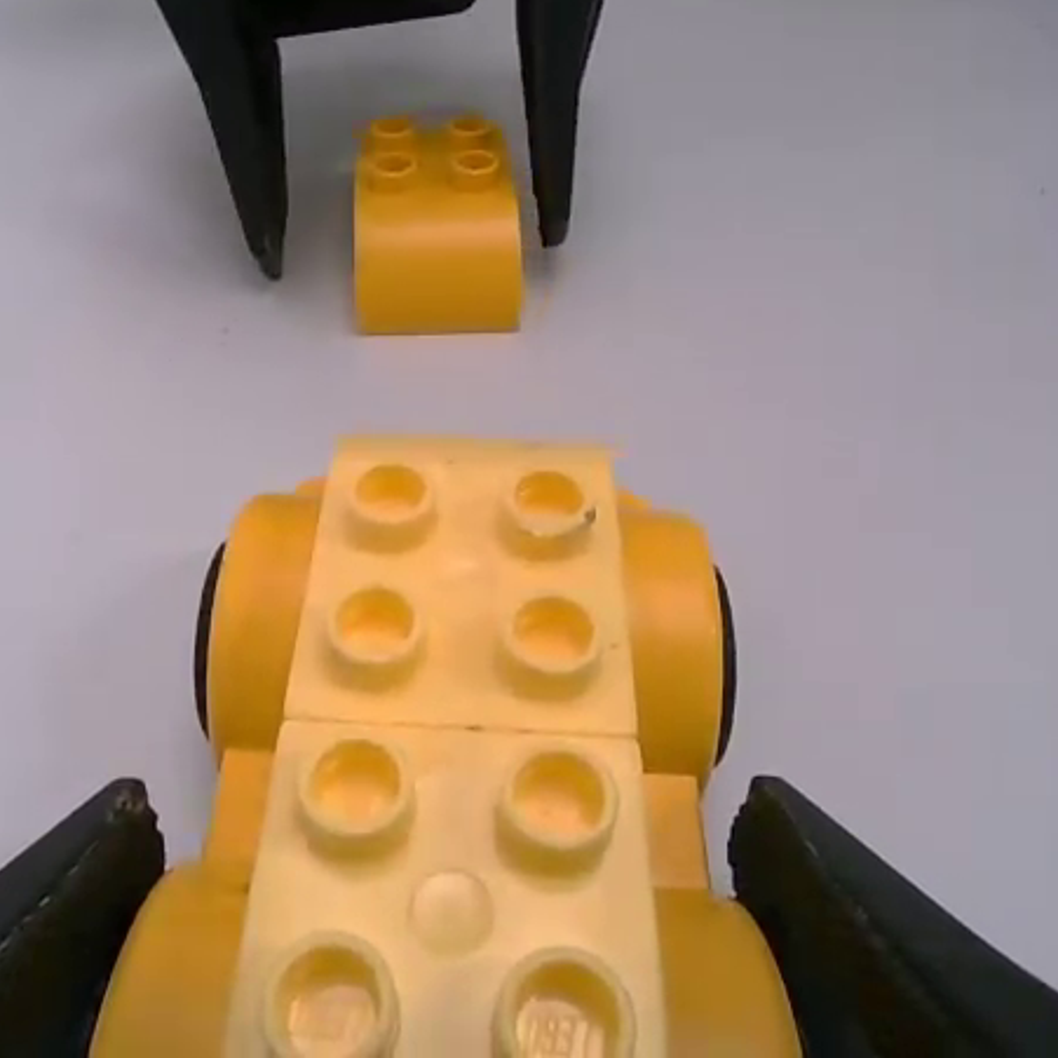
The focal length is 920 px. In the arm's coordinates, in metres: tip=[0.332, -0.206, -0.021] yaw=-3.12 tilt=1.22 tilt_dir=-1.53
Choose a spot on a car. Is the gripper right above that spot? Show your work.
Car: pixel (468, 613)
Going straight down, the gripper lands at: (432, 835)
Offset right in the image ≈ 0.005 m
Offset up in the image ≈ 0.012 m
Image right, in the arm's axes = (cos(yaw), sin(yaw)) = (cos(-3.12), sin(-3.12)) = (-1.000, -0.022)
Image up, in the arm's axes = (-sin(yaw), cos(yaw)) = (0.022, -1.000)
Move = offset right * image right + offset up * image up = 0.005 * (-1.000, -0.022) + 0.012 * (0.022, -1.000) = (-0.005, -0.012) m
New position = tip + move = (0.332, -0.206) + (-0.005, -0.012) = (0.327, -0.218) m
Distance to move = sqrt((-0.005)^2 + (-0.012)^2) = 0.013 m
Lined up (within 0.02 m)? 0.013 < 0.02, so yes
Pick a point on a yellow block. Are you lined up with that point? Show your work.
Yellow block: pixel (437, 261)
Going straight down, the gripper lands at: (432, 835)
Offset right in the image ≈ 0.002 m
Offset up in the image ≈ 0.113 m
Image right, in the arm's axes = (cos(yaw), sin(yaw)) = (cos(-3.12), sin(-3.12)) = (-1.000, -0.022)
Image up, in the arm's axes = (-sin(yaw), cos(yaw)) = (0.022, -1.000)
Move = offset right * image right + offset up * image up = 0.002 * (-1.000, -0.022) + 0.113 * (0.022, -1.000) = (0.000, -0.113) m
New position = tip + move = (0.332, -0.206) + (0.000, -0.113) = (0.332, -0.319) m
Distance to move = sqrt(0.000^2 + (-0.113)^2) = 0.113 m
Lined up (within 0.02 m)? 0.113 >= 0.02, so no
